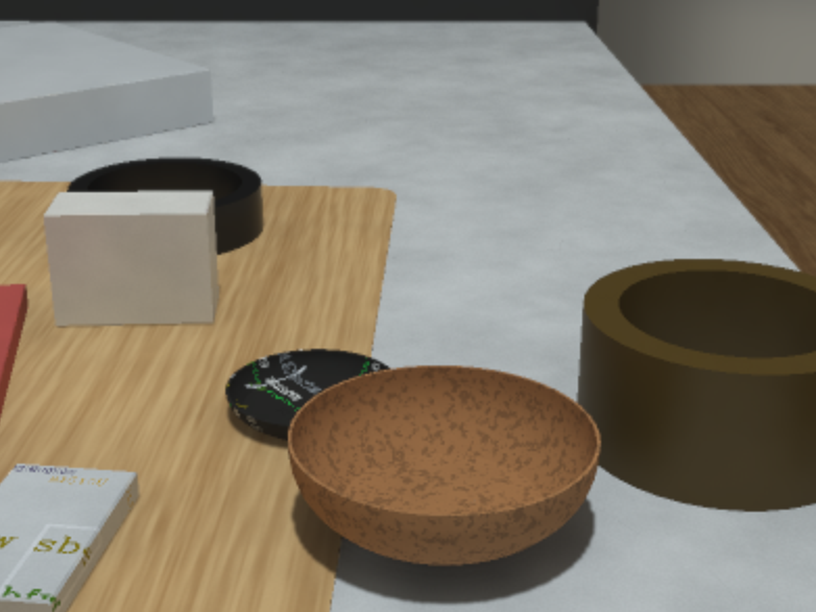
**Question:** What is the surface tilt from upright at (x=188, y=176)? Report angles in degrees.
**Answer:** approx. 0°

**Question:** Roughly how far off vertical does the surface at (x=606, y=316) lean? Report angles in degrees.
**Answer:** approx. 90°

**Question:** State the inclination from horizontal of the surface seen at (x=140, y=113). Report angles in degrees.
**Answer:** approx. 90°

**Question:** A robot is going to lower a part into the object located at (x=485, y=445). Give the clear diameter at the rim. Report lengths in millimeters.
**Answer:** approx. 92 mm

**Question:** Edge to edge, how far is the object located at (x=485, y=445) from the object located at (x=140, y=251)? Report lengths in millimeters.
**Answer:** approx. 130 mm

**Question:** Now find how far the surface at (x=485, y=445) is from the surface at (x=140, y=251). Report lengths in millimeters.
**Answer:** approx. 181 mm

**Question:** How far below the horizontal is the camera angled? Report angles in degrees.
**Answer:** approx. 23°

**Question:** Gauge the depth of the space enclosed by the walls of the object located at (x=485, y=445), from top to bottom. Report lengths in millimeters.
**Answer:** approx. 25 mm

